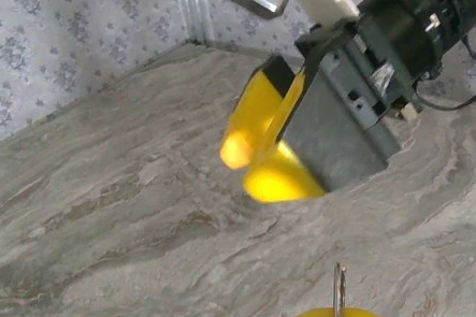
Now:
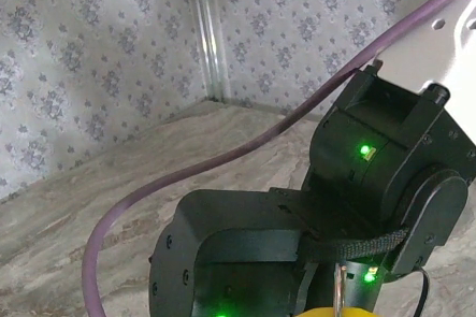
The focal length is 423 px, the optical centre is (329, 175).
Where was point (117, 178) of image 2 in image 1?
[93, 136]
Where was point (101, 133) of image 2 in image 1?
[72, 84]
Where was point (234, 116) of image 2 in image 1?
[218, 62]
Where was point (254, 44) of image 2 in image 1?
out of view
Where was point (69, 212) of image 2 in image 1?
[41, 175]
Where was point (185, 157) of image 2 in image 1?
[166, 110]
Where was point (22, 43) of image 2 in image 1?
out of view
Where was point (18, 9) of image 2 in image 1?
out of view
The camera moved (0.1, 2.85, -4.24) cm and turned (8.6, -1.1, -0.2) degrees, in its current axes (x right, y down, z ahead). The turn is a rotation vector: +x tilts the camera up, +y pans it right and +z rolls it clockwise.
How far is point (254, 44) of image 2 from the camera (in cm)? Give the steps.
Same point in image 1: out of view, so can't triangulate
Depth ~ 93.0 cm
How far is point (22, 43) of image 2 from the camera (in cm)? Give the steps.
Same point in image 1: out of view, so can't triangulate
Depth ~ 63.0 cm
